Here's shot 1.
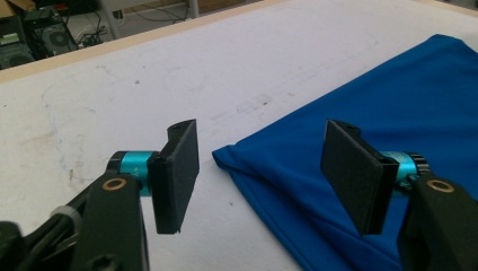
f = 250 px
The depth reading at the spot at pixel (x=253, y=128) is 9.0 inches.
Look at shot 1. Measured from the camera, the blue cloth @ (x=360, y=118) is 9.2 inches away.
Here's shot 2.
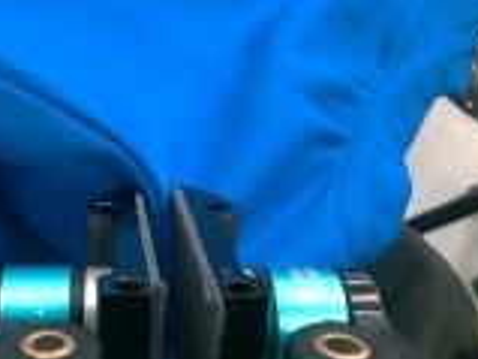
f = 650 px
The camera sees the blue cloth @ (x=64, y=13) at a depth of 6.6 inches.
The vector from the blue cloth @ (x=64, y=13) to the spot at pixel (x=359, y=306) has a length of 4.5 inches.
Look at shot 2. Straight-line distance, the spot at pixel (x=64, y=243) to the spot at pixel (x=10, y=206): 0.6 inches.
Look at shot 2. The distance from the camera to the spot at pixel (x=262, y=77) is 7.3 inches.
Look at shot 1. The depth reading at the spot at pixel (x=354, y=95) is 10.0 inches.
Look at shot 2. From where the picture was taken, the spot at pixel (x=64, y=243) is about 5.4 inches away.
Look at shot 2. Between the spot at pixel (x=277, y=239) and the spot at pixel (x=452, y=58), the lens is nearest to the spot at pixel (x=277, y=239).
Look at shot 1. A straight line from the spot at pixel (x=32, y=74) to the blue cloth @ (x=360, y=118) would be 15.0 inches long.
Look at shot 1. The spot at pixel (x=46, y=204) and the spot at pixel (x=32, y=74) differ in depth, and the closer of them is the spot at pixel (x=46, y=204).
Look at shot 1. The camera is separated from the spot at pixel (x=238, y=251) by 6.1 inches.
